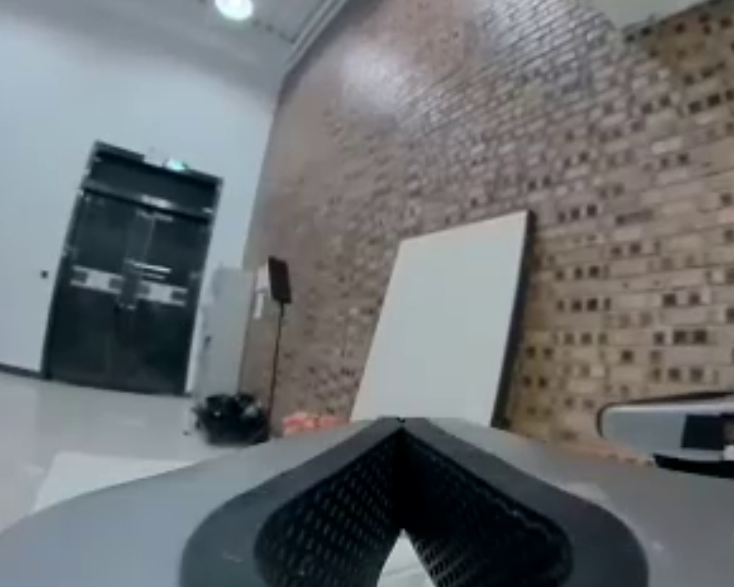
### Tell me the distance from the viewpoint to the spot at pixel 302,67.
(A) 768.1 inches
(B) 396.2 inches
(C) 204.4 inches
C

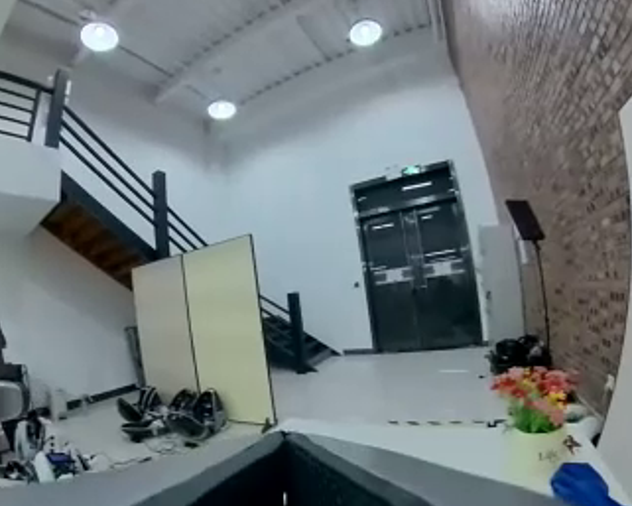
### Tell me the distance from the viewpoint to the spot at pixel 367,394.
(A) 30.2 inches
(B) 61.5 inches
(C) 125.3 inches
C

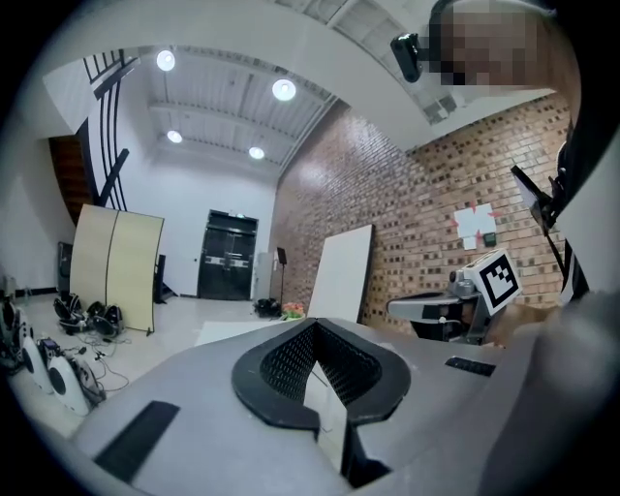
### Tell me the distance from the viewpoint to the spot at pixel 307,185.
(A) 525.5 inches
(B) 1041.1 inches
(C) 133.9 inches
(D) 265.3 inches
C

